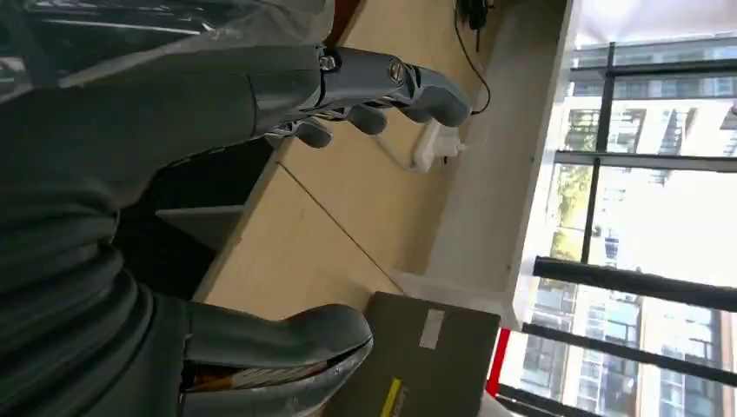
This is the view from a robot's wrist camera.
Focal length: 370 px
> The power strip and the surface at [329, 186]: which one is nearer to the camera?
The surface at [329, 186].
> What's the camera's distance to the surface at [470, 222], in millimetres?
~743 millimeters.
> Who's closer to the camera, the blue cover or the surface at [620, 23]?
Not in this picture.
